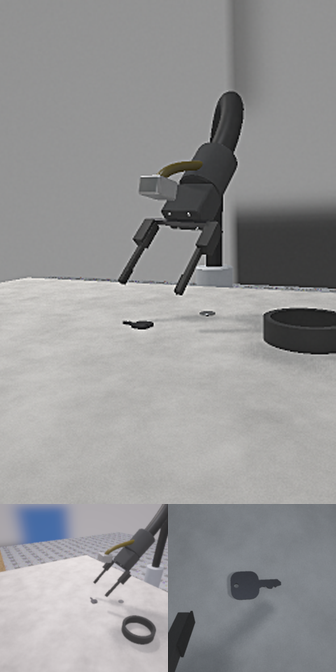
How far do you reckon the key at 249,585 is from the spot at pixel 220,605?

Close to 3.0 centimetres.

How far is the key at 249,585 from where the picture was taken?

Maybe 15.9 centimetres.

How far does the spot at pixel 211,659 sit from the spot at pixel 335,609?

It comes to 11.5 centimetres.

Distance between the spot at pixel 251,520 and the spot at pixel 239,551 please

3.3 centimetres or so.

